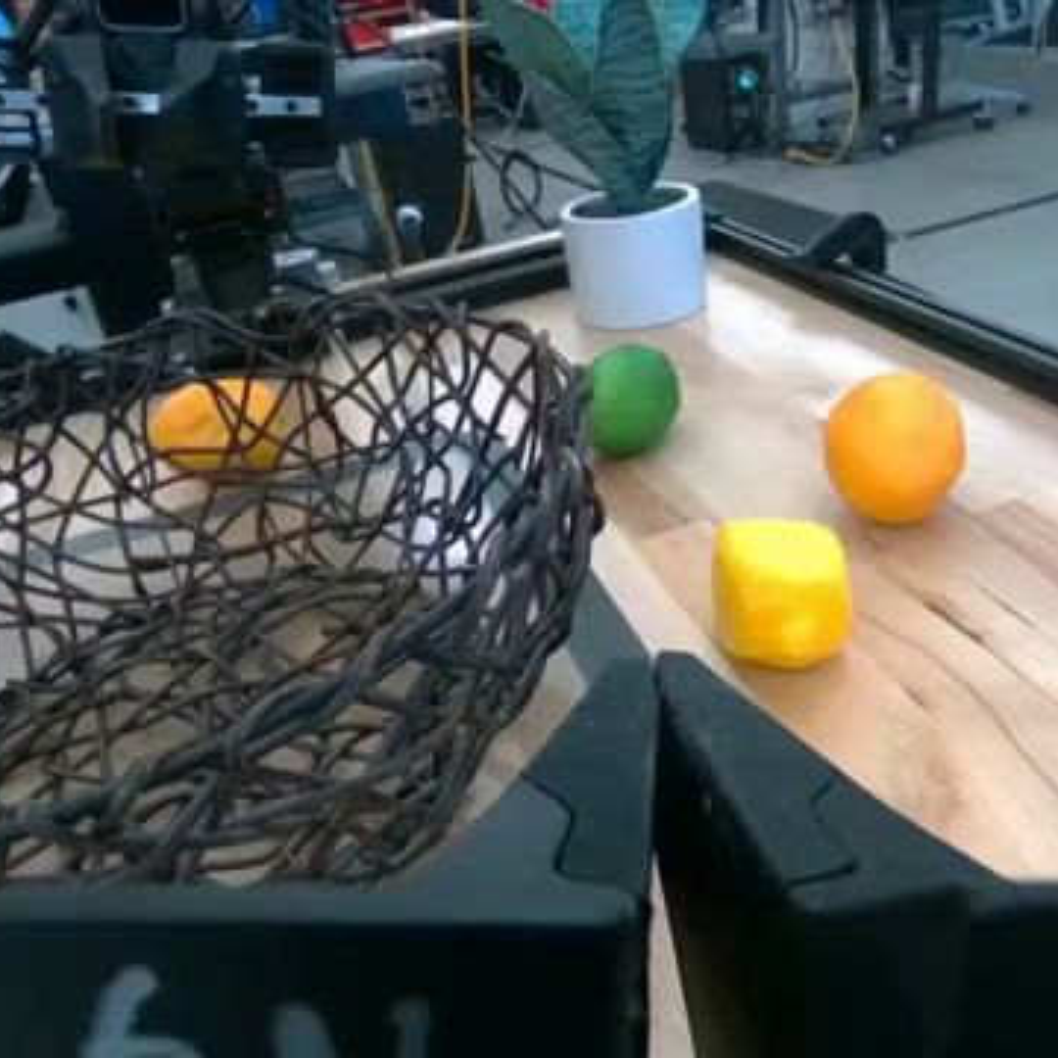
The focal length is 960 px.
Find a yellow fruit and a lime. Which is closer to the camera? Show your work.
Yellow fruit: at (786, 603), depth ~ 30.8 cm
Lime: at (636, 377), depth ~ 45.6 cm
Depths: 30.8 < 45.6
Answer: yellow fruit
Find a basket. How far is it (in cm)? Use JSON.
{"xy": [171, 674], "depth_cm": 36.5}
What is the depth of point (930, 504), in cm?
37.5
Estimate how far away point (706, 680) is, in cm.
9.7
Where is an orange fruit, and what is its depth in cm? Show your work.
Position in the image: (894, 424)
Endpoints: (896, 374), (896, 521)
Size in the image = 521 - 374 = 147 px
Physical size ~ 5.8 cm
Distance = focal length * physical size / size in the image = 960 * 5.8 / 147 = 37.9 cm
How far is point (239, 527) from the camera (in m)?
0.454
